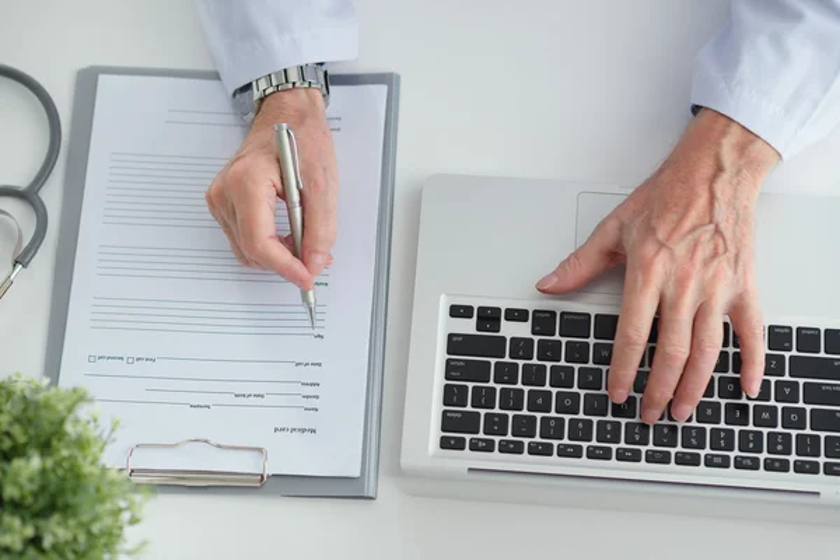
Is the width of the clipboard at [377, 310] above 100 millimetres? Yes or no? Yes.
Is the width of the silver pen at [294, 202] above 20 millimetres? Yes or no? No.
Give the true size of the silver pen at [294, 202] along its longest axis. 139 millimetres.
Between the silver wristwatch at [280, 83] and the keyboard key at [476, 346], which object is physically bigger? The silver wristwatch.
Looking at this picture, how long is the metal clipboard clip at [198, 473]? 97 millimetres.
